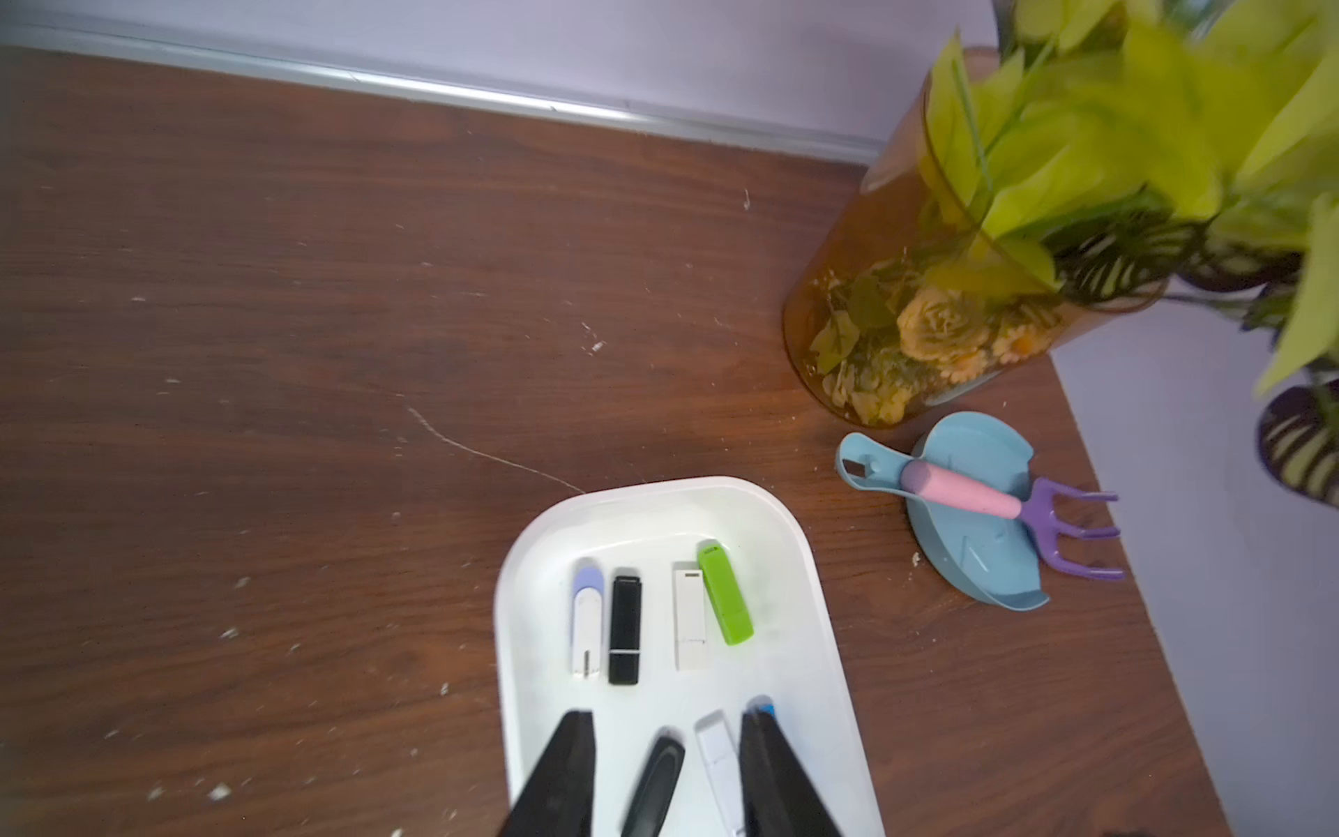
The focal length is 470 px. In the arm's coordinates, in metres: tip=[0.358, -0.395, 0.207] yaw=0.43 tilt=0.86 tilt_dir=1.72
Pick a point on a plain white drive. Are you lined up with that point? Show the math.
Plain white drive: at (689, 616)
Spot straight below the gripper: (572, 660)
Offset right in the picture ≈ 0.068 m
Offset up in the picture ≈ 0.022 m
Picture right, in the arm's axes = (cos(yaw), sin(yaw)) = (cos(0.43), sin(0.43)) = (0.909, 0.417)
Picture up, in the arm's axes = (-sin(yaw), cos(yaw)) = (-0.417, 0.909)
Move = offset right × picture right + offset up × picture up = 0.068 × (0.909, 0.417) + 0.022 × (-0.417, 0.909) = (0.053, 0.048) m
New position = tip + move = (0.358, -0.395) + (0.053, 0.048) = (0.411, -0.347) m
Distance to move = √(0.053² + 0.048²) = 0.072 m
Lined up (within 0.02 m)? 0.072 ≥ 0.02, so no
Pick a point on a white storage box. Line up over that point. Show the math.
White storage box: at (511, 593)
Spot straight below the gripper: (572, 660)
Offset right in the picture ≈ -0.035 m
Offset up in the picture ≈ 0.029 m
Picture right, in the arm's axes = (cos(yaw), sin(yaw)) = (cos(0.43), sin(0.43)) = (0.909, 0.417)
Picture up, in the arm's axes = (-sin(yaw), cos(yaw)) = (-0.417, 0.909)
Move = offset right × picture right + offset up × picture up = -0.035 × (0.909, 0.417) + 0.029 × (-0.417, 0.909) = (-0.044, 0.012) m
New position = tip + move = (0.358, -0.395) + (-0.044, 0.012) = (0.314, -0.383) m
Distance to move = √((-0.044)² + 0.012²) = 0.046 m
Lined up before the move (within 0.02 m)? 0.046 ≥ 0.02, so no
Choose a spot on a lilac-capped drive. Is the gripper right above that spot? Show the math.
Lilac-capped drive: at (586, 623)
Spot straight below the gripper: (572, 660)
Offset right in the picture ≈ 0.007 m
Offset up in the picture ≈ 0.019 m
Picture right, in the arm's axes = (cos(yaw), sin(yaw)) = (cos(0.43), sin(0.43)) = (0.909, 0.417)
Picture up, in the arm's axes = (-sin(yaw), cos(yaw)) = (-0.417, 0.909)
Move = offset right × picture right + offset up × picture up = 0.007 × (0.909, 0.417) + 0.019 × (-0.417, 0.909) = (-0.002, 0.020) m
New position = tip + move = (0.358, -0.395) + (-0.002, 0.020) = (0.356, -0.375) m
Distance to move = √((-0.002)² + 0.020²) = 0.02010 m
Lined up (within 0.02 m)? 0.02010 ≥ 0.02, so no
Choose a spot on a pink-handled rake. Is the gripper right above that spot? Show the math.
Pink-handled rake: at (963, 492)
Spot straight below the gripper: (572, 660)
Offset right in the picture ≈ 0.274 m
Offset up in the picture ≈ 0.101 m
Picture right, in the arm's axes = (cos(yaw), sin(yaw)) = (cos(0.43), sin(0.43)) = (0.909, 0.417)
Picture up, in the arm's axes = (-sin(yaw), cos(yaw)) = (-0.417, 0.909)
Move = offset right × picture right + offset up × picture up = 0.274 × (0.909, 0.417) + 0.101 × (-0.417, 0.909) = (0.207, 0.206) m
New position = tip + move = (0.358, -0.395) + (0.207, 0.206) = (0.565, -0.189) m
Distance to move = √(0.207² + 0.206²) = 0.292 m
Lined up (within 0.02 m)? 0.292 ≥ 0.02, so no
